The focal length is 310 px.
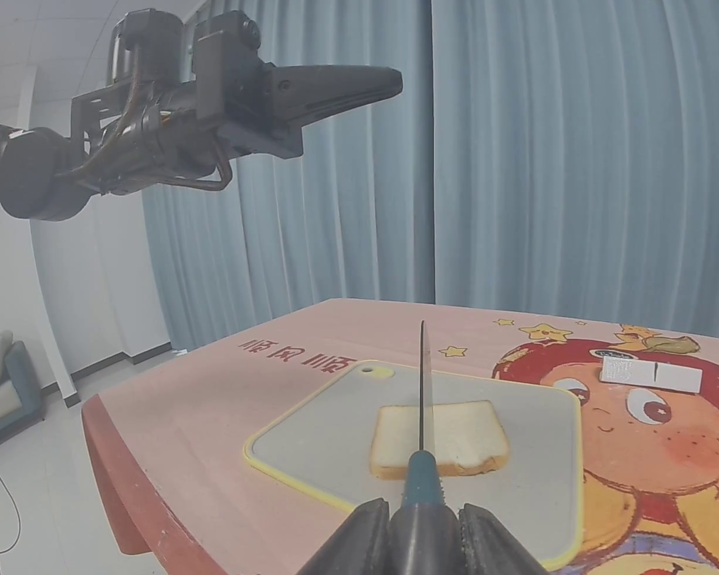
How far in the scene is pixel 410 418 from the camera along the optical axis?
0.758ft

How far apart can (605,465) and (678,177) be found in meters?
1.007

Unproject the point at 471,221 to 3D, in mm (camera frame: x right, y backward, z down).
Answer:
(381, -1022, -240)

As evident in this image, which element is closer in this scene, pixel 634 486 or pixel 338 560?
pixel 338 560

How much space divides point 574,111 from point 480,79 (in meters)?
0.336

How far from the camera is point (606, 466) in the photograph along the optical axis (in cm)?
14.2

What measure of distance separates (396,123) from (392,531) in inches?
49.99

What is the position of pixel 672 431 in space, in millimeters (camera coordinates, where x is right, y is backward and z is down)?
(261, -149, 111)

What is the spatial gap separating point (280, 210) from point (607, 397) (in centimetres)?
161.5

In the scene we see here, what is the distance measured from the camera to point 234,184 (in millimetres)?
1795

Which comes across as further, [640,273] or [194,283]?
[194,283]

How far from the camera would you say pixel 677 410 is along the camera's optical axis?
172mm

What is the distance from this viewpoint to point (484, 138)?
953 mm

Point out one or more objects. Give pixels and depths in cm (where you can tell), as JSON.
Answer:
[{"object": "bread", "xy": [440, 439], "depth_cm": 19.6}, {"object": "board", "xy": [309, 442], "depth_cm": 22.9}, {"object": "blade", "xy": [423, 387]}]

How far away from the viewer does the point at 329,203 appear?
1.416m

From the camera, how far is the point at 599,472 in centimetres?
13.9

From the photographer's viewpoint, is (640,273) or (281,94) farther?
(640,273)

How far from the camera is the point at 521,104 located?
35.15 inches
